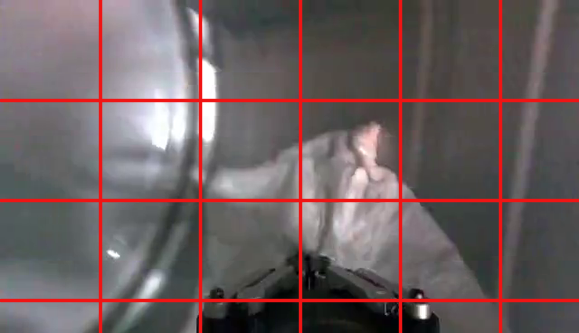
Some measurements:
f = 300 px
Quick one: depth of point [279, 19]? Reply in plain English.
Seen from the camera, point [279, 19] lies at a depth of 0.277 m.

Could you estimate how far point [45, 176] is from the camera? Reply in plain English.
Relative to the camera, point [45, 176] sits at a depth of 0.258 m.

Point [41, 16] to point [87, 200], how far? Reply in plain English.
Point [41, 16] and point [87, 200] sit about 0.157 m from each other.

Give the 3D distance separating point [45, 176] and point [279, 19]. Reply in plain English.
Taking depth into account, point [45, 176] and point [279, 19] are 0.250 m apart.

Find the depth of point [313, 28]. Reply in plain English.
Along the camera's viewing axis, point [313, 28] is 0.276 m out.

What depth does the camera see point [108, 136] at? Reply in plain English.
From where the picture was taken, point [108, 136] is about 0.277 m away.

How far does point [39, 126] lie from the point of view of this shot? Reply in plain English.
Looking through the camera, point [39, 126] is about 0.251 m away.

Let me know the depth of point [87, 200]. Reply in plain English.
Point [87, 200] lies at roughly 0.276 m from the camera.

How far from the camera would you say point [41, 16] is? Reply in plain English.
The photo places point [41, 16] at a depth of 0.240 m.

